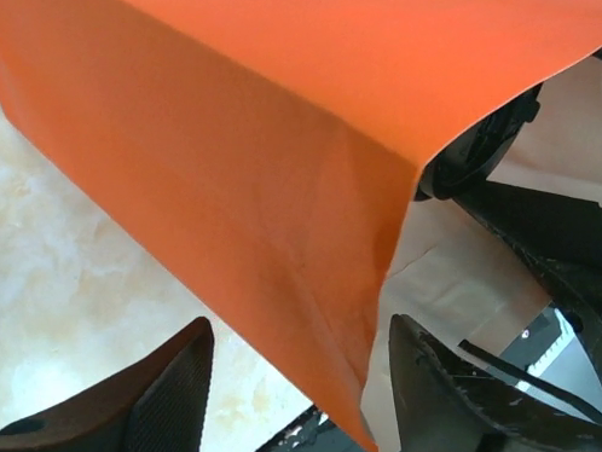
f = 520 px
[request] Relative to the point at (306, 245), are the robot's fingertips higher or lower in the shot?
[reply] lower
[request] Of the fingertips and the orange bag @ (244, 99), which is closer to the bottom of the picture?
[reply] the fingertips
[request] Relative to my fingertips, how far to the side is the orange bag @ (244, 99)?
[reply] 1.2cm to the left
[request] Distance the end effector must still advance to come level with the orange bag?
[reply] 1.6cm
